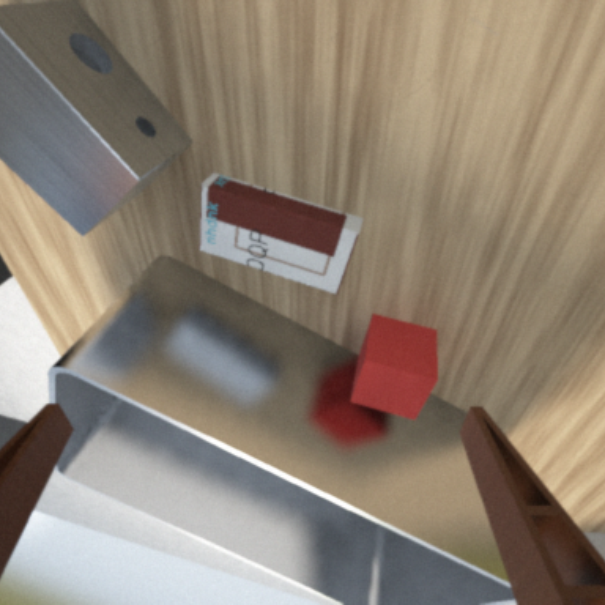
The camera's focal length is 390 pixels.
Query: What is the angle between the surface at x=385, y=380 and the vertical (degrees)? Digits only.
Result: 90
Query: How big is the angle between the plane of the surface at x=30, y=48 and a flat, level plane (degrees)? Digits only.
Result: 89
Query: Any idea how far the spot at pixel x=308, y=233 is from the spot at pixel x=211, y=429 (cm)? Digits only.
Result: 9.1
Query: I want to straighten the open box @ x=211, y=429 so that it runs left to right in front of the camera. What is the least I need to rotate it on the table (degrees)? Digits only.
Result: 25
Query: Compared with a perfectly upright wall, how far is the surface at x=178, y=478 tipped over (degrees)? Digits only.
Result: 0
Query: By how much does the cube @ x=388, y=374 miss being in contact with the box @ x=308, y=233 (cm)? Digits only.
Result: 2.7
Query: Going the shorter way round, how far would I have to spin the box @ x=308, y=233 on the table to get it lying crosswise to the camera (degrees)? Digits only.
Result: 12
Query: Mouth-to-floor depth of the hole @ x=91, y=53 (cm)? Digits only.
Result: 0.7
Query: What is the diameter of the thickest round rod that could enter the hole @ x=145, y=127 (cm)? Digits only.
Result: 0.9
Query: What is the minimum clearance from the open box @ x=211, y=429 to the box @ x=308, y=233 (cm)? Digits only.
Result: 2.6
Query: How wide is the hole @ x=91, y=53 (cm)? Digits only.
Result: 1.5
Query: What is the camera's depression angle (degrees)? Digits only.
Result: 48
